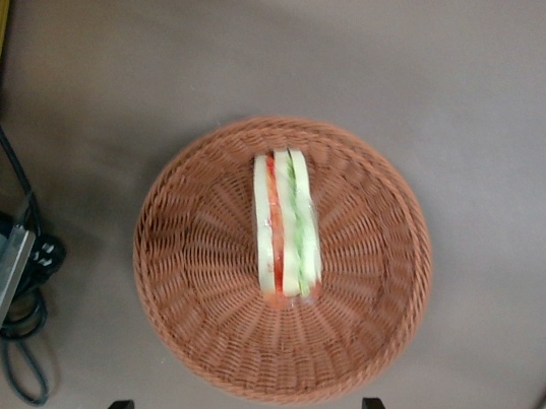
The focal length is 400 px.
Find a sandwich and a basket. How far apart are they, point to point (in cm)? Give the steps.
Sandwich: pixel (287, 223), depth ≈ 33.4 cm
Basket: pixel (179, 303), depth ≈ 43.0 cm
Offset in the image plane ≈ 14.7 cm
Depth offset = 43.0 − 33.4 = 9.6 cm
Straight-line distance = √(offset in the image plane² + depth offset²) = √(14.7² + 9.6²) = 17.6 cm
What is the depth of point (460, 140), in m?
0.397
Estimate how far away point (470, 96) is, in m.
0.386
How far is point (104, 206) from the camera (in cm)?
43.6
